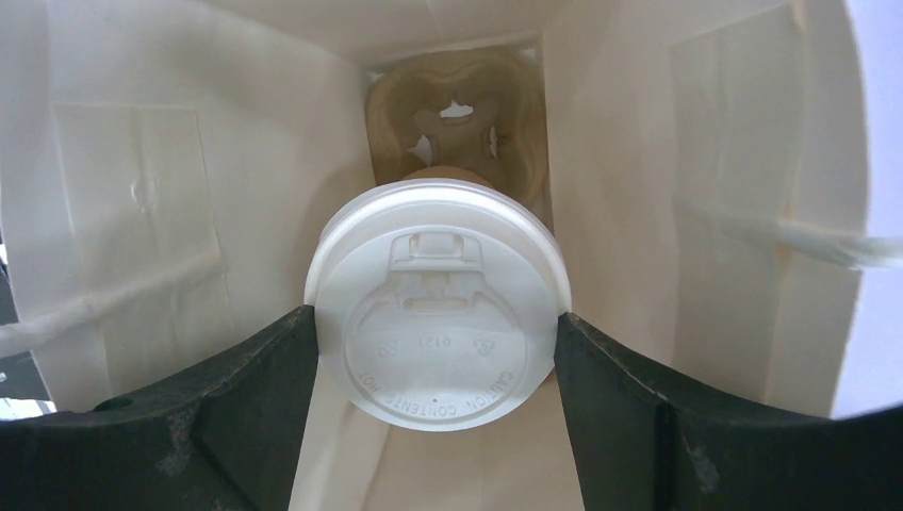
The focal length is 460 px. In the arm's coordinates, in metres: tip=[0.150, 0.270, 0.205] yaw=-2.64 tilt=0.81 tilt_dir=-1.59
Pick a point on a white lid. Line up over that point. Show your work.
White lid: pixel (437, 290)
Where the gripper would land: (436, 317)
Error right in the image ≈ -0.005 m
Error up in the image ≈ 0.012 m
Image right, in the arm's axes = (cos(yaw), sin(yaw)) = (cos(-2.64), sin(-2.64)) = (-0.877, -0.481)
Image up, in the arm's axes = (-sin(yaw), cos(yaw)) = (0.481, -0.877)
Move = error right * image right + error up * image up = -0.005 * (-0.877, -0.481) + 0.012 * (0.481, -0.877) = (0.010, -0.008) m
Goal = tip + move = (0.150, 0.270) + (0.010, -0.008) = (0.160, 0.262) m
Length of the move = sqrt(0.010^2 + (-0.008)^2) = 0.013 m
Lined up already (within 0.02 m)? 0.013 < 0.02, so yes
